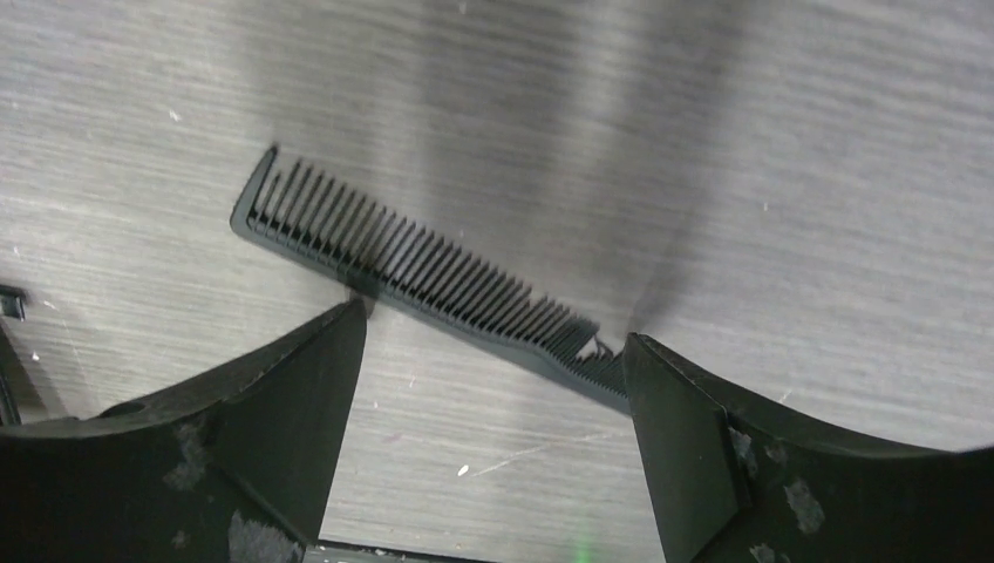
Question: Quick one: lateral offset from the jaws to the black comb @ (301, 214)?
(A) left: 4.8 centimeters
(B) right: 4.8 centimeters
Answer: A

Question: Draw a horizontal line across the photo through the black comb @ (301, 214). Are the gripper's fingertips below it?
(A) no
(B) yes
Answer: B

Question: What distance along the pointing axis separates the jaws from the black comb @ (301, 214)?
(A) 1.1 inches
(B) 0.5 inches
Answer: B

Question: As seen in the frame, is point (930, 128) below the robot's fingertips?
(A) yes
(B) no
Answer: B

